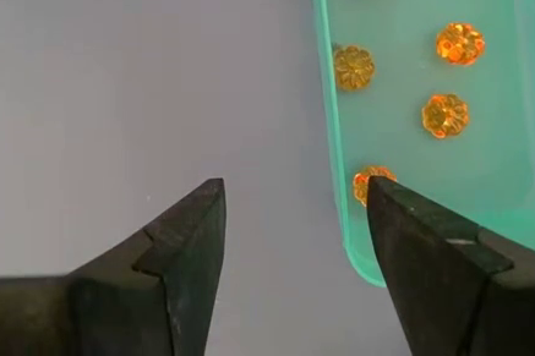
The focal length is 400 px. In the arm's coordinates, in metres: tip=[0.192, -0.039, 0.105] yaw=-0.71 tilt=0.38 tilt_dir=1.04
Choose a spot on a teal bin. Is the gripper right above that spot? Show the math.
Teal bin: pixel (492, 148)
Spot straight below the gripper: (291, 171)
Error right in the picture: about 0.107 m
Error up in the picture: about 0.013 m
Picture right, in the arm's axes = (cos(yaw), sin(yaw)) = (cos(-0.71), sin(-0.71)) = (0.758, -0.652)
Picture up, in the arm's axes = (-sin(yaw), cos(yaw)) = (0.652, 0.758)
Move = error right * picture right + error up * picture up = 0.107 * (0.758, -0.652) + 0.013 * (0.652, 0.758) = (0.090, -0.060) m
New position = tip + move = (0.192, -0.039) + (0.090, -0.060) = (0.282, -0.099) m
Length of the move = sqrt(0.090^2 + (-0.060)^2) = 0.108 m
Lined up (within 0.02 m)? 0.108 >= 0.02, so no
